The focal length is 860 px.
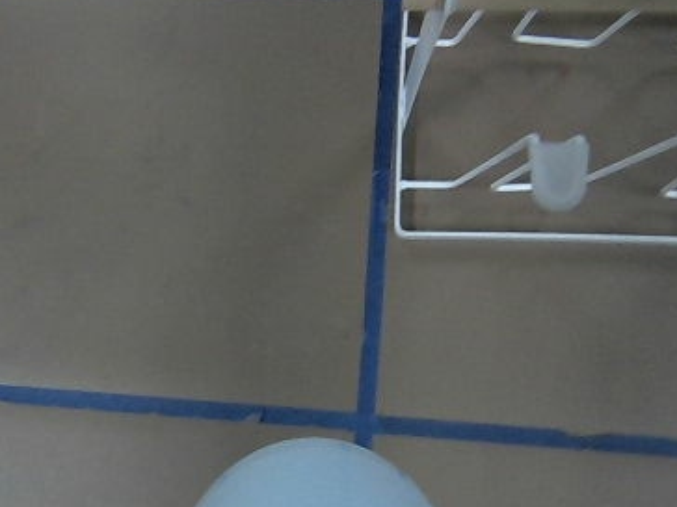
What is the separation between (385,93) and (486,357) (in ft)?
0.499

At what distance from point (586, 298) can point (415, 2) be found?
22.0cm

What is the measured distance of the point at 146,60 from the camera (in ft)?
1.579

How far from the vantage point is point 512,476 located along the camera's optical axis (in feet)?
1.514

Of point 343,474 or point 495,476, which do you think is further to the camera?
point 495,476

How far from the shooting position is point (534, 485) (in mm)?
461

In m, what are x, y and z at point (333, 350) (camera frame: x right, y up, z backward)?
(-0.003, -0.052, -0.467)

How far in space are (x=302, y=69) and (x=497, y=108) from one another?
107mm

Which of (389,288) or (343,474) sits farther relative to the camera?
(389,288)

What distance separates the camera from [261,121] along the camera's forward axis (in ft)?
1.568

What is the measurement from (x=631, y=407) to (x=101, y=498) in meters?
0.288

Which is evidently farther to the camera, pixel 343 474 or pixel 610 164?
pixel 610 164

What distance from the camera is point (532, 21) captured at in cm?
48.3

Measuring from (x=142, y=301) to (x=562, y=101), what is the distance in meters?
0.251

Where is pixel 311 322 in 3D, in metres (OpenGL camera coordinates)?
(-0.015, -0.037, -0.468)

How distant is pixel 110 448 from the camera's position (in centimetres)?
46.0

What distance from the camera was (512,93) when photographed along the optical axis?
479mm

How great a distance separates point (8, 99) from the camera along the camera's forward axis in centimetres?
47.9

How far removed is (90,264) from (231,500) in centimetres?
33.5

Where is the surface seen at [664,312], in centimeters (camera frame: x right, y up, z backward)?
(17.0, -3.2, -47.0)

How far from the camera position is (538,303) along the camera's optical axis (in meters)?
0.469
